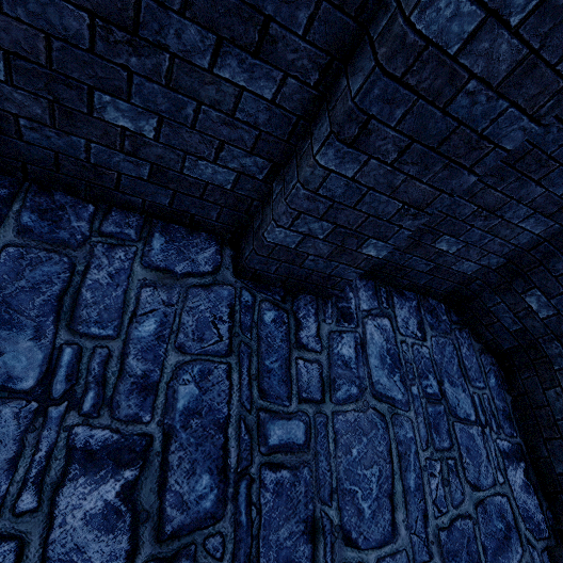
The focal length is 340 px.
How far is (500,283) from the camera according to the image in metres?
3.69

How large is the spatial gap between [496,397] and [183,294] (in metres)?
3.64

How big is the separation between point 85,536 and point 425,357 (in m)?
3.18

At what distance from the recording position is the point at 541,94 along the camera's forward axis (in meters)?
1.65

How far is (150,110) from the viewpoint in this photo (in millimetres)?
2141

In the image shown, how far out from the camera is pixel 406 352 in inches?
136

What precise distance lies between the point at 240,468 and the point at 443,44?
2560 millimetres

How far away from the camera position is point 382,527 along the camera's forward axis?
2419 mm

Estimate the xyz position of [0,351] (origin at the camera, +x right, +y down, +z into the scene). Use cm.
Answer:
(-158, 40, 201)

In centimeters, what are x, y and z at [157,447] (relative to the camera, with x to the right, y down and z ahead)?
(-75, 102, 208)

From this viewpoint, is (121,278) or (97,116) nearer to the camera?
(97,116)

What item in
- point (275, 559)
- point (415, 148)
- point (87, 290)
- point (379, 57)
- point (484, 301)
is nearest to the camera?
point (379, 57)

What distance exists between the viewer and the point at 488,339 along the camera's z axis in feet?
13.3

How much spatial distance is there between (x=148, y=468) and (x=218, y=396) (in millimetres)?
597

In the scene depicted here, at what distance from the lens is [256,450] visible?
2.32 m

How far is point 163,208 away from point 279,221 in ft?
3.37

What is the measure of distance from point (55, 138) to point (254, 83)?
1317 mm

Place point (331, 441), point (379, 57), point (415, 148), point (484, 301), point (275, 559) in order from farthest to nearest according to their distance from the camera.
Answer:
point (484, 301)
point (331, 441)
point (275, 559)
point (415, 148)
point (379, 57)

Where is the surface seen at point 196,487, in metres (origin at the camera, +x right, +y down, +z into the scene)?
(-0.52, 1.27, 2.06)

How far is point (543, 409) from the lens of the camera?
3.55 m

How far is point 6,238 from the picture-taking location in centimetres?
234

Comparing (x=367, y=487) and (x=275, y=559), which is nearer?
(x=275, y=559)

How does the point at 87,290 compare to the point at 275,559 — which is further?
the point at 87,290
